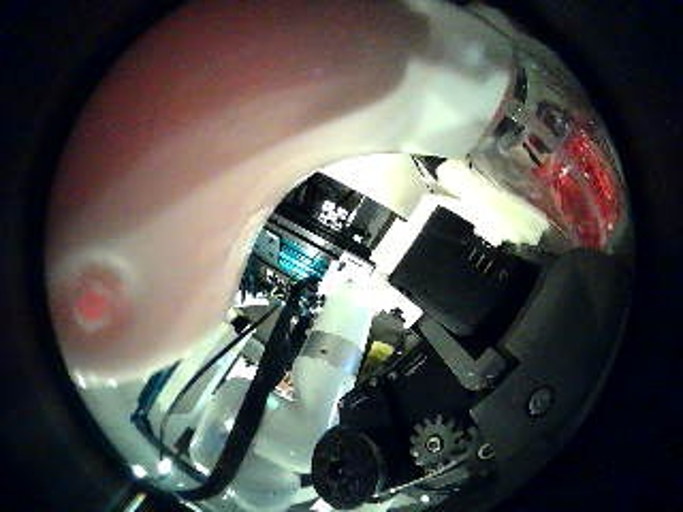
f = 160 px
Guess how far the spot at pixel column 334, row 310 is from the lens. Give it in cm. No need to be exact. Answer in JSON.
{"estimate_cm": 26}
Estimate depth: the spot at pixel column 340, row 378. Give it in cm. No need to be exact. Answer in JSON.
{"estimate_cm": 19}
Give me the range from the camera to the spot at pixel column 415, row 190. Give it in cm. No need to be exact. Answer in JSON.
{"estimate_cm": 24}
